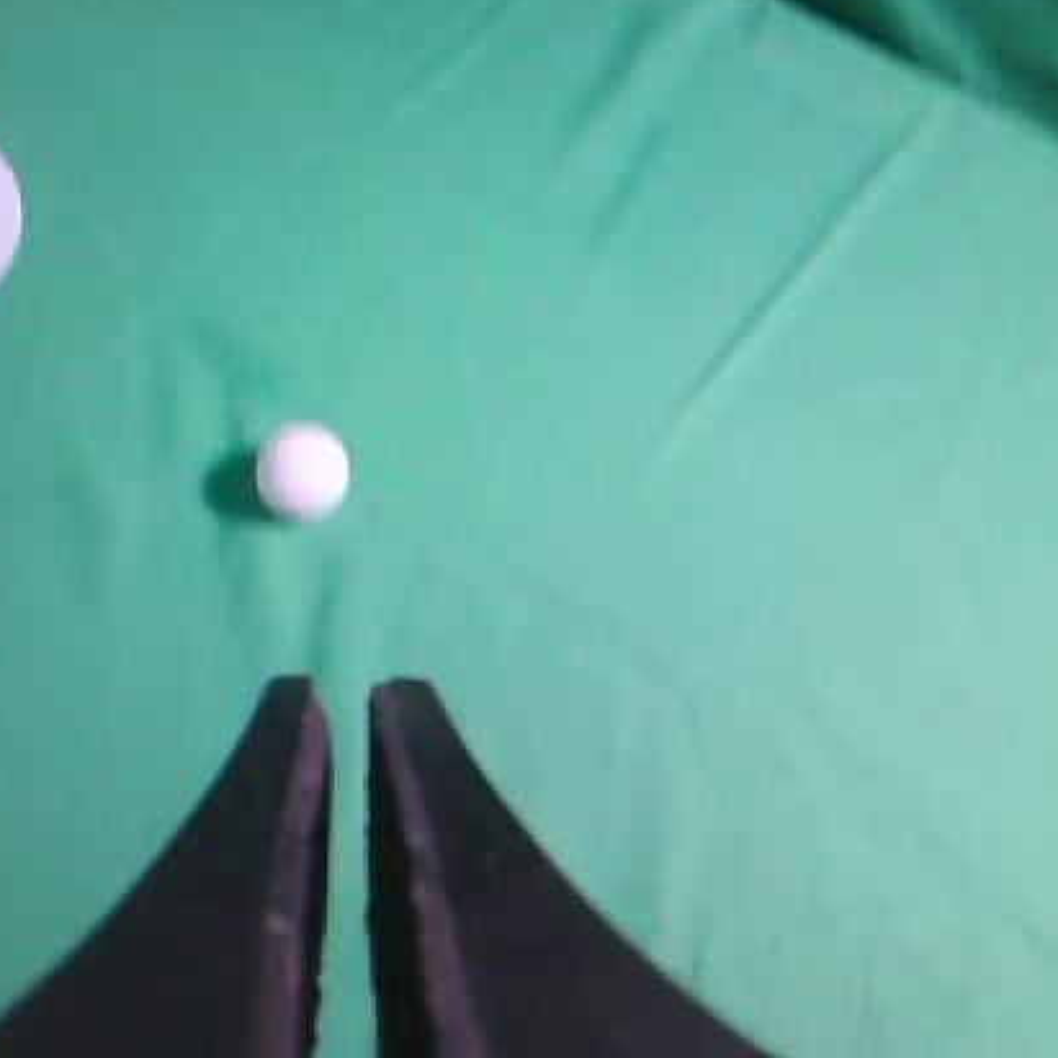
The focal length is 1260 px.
Operator: Would cropping away the right half of this picture keep the ball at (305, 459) in view? Format: JSON
Robot: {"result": "yes"}
Operator: Say the ball is blown leftward. Does it drift toward the edge or the middle of the image? Format: JSON
Robot: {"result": "the edge"}
